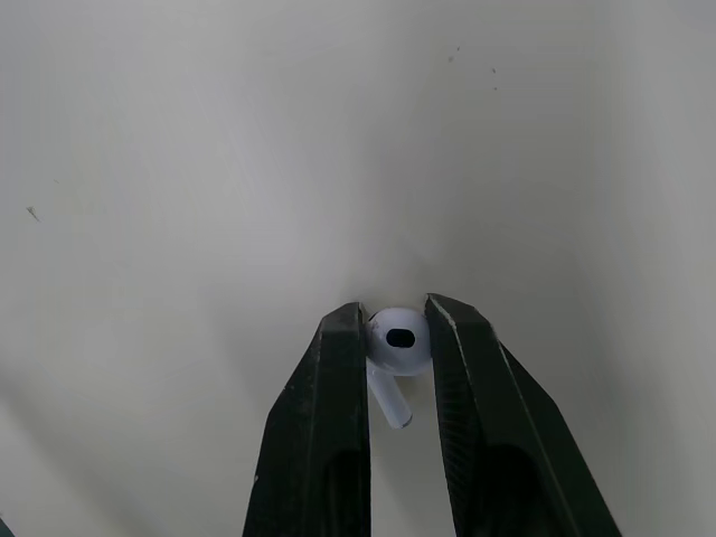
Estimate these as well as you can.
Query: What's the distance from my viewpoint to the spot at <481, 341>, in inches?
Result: 2.9 inches.
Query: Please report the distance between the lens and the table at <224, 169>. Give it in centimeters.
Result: 9.9 centimeters.
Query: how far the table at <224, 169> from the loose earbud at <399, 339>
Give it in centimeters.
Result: 5.5 centimeters.
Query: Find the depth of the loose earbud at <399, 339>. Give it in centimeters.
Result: 9.6 centimeters.
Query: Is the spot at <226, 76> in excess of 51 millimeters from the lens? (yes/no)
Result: Yes.
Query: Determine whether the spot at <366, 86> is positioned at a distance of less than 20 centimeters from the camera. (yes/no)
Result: Yes.
